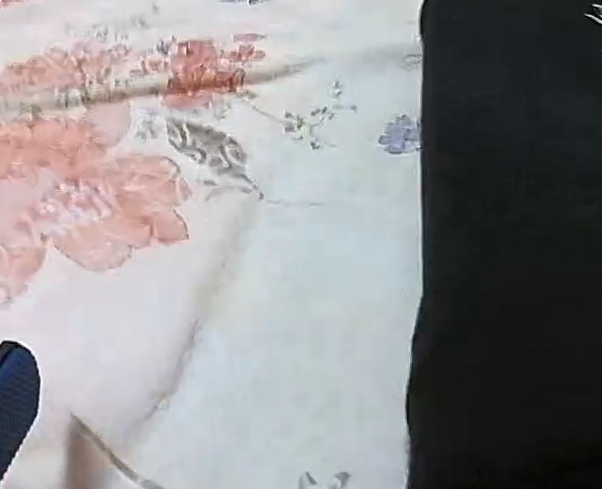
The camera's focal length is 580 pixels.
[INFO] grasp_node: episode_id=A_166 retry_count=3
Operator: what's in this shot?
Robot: A pale floral sheet with coral flowers fills most of the view, with a plain black cloth-like item along the right and a dark blue tip poking in at the lower left.
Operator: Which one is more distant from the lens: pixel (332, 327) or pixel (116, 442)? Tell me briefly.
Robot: Pixel (332, 327) is further away.
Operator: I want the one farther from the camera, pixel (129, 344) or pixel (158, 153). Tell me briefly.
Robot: Pixel (158, 153) is the more distant one.
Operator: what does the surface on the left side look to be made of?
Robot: printed fabric
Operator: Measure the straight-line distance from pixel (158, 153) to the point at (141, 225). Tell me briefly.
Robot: Close to 3.8 cm.
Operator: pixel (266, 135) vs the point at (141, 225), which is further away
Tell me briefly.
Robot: Pixel (266, 135) is the more distant one.
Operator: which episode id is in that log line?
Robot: The episode id is A_166.
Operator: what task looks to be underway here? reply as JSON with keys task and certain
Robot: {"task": "possibly handling or folding the black cloth-like item", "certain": false}
